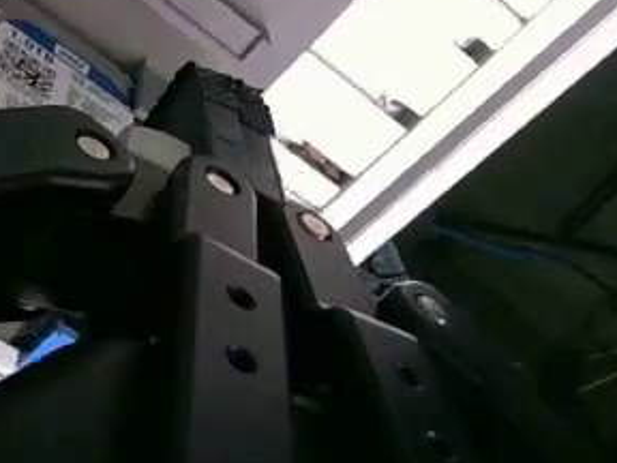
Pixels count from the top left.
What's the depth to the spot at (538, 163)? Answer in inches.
Roughly 54.3 inches from the viewpoint.
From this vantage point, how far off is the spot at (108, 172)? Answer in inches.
Somewhere near 4.1 inches.
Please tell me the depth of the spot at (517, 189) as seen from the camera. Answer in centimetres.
140.3 centimetres from the camera.
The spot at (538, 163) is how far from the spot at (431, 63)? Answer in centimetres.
My estimate is 106.2 centimetres.
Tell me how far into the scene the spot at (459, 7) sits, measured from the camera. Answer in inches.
Its depth is about 13.7 inches.
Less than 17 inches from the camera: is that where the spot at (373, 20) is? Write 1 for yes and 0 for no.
1
